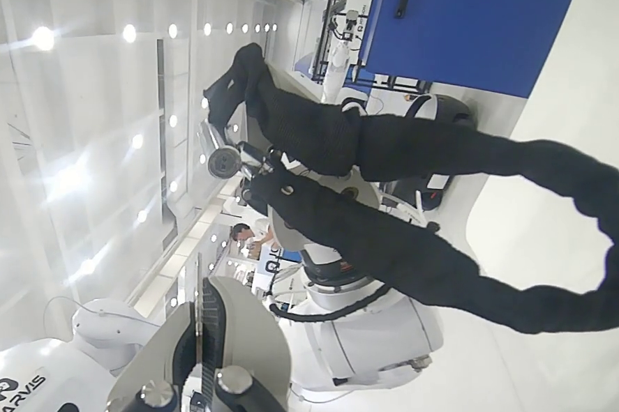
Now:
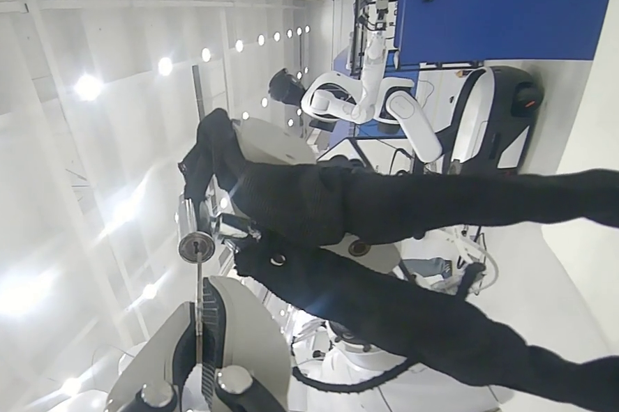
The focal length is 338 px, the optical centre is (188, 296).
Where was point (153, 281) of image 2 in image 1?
[92, 256]
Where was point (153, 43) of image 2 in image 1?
[119, 7]
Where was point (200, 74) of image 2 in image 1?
[165, 50]
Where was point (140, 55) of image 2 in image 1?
[104, 16]
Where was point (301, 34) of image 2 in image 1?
[268, 31]
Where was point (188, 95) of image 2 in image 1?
[149, 69]
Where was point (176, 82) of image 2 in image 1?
[139, 53]
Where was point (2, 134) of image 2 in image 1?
out of view
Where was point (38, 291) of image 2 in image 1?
out of view
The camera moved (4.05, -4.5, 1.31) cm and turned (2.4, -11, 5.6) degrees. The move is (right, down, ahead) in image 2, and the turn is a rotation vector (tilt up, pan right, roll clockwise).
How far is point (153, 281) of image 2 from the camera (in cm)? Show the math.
In image 1: (92, 256)
Lens distortion: small
Without the rotation = (92, 256) rotated by (-2.4, 11, -5.6) degrees = (157, 278)
Shift in x = 157 − 153 = 4 px, too small to triangulate
Estimated depth ≈ 485.4 cm
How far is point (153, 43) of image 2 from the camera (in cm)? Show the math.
In image 1: (119, 7)
Lens distortion: too large to triangulate
Estimated depth ≈ 418.5 cm
